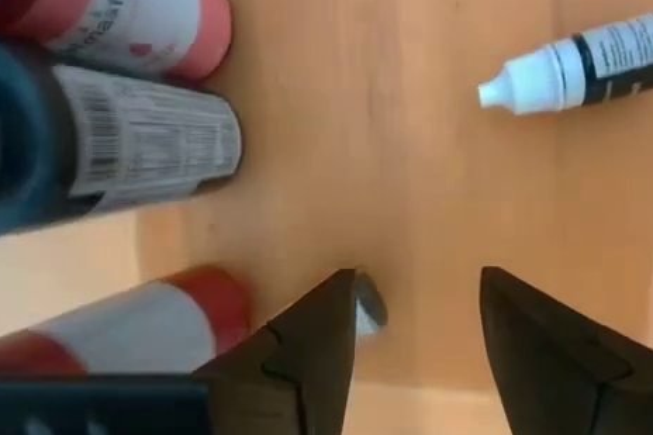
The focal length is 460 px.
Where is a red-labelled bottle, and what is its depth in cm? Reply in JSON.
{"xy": [121, 10], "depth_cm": 9.4}
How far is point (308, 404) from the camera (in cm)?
6.5
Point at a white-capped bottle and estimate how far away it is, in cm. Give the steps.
Location: (619, 59)
Opposite edges: (572, 36), (591, 103)
Size in pixels = sqrt((591 - 572)^2 + (103 - 36)^2) = 70 px
True size: about 1.7 cm
Distance = focal length * true size / size in pixels = 460 * 1.7 / 70 = 11.2 cm
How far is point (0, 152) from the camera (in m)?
0.070
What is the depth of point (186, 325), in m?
0.122
